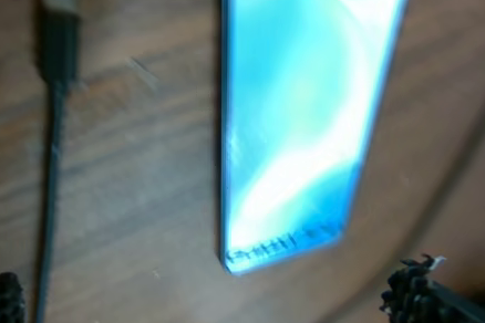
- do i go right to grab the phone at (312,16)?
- yes
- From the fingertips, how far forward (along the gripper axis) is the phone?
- 7.1 centimeters
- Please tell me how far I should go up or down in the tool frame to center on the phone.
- 6.4 centimeters up
